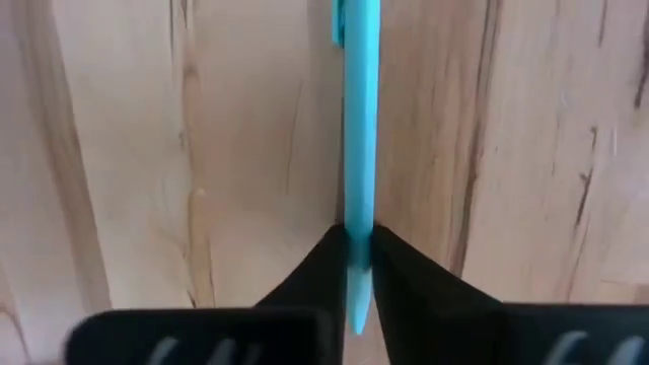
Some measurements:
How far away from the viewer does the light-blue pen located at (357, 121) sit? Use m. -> 0.083 meters
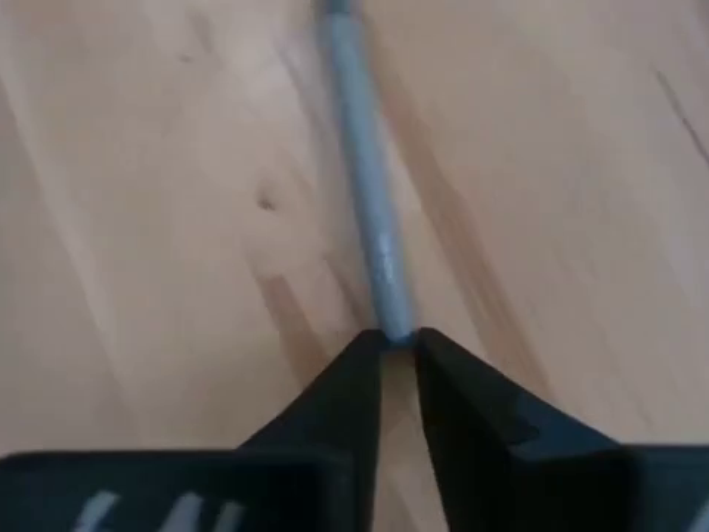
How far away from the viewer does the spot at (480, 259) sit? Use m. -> 0.110 meters
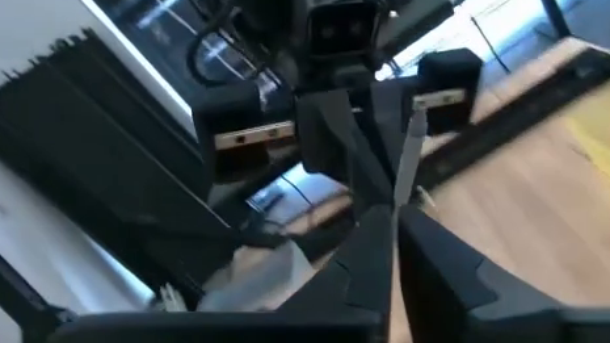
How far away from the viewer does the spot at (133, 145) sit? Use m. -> 3.199 meters
